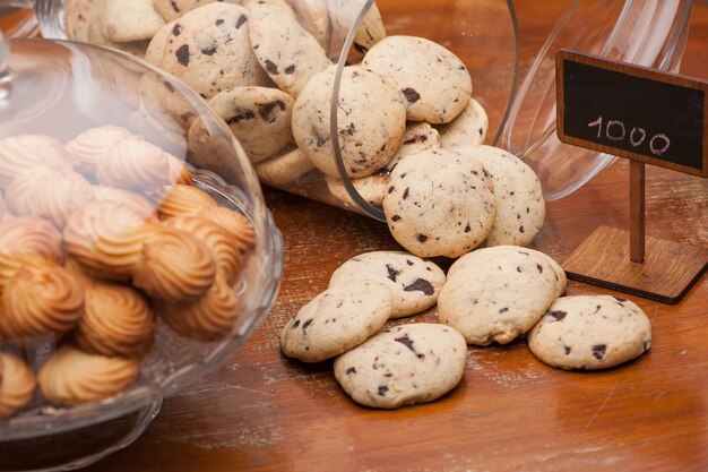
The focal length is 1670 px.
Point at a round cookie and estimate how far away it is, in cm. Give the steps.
Location: (403, 366)
Edge pixels: (338, 382), (466, 350)
Size in pixels = sqrt((466 - 338)**2 + (382 - 350)**2) = 132 px
Actual size ~ 6.0 cm
Depth = focal length * actual size / size in pixels = 1670 * 6.0 / 132 = 75.9 cm
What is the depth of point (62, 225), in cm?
69.2
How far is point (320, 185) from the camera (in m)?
0.903
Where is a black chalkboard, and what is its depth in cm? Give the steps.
Location: (632, 112)
Edge pixels: (557, 83), (707, 140)
Size in pixels = sqrt((707 - 557)**2 + (140 - 83)**2) = 160 px
Actual size ~ 7.9 cm
Depth = focal length * actual size / size in pixels = 1670 * 7.9 / 160 = 82.5 cm
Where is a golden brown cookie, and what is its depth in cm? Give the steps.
Location: (85, 376)
Edge pixels: (39, 380), (139, 370)
Size in pixels = sqrt((139 - 39)**2 + (380 - 370)**2) = 100 px
Actual size ~ 4.0 cm
Depth = focal length * actual size / size in pixels = 1670 * 4.0 / 100 = 66.8 cm
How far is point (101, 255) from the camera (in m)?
0.678
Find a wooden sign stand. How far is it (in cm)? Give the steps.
Location: (615, 243)
Edge pixels: (606, 60), (649, 298)
Size in pixels = sqrt((649 - 606)**2 + (298 - 60)**2) = 242 px
Actual size ~ 12.4 cm
Depth = focal length * actual size / size in pixels = 1670 * 12.4 / 242 = 85.6 cm
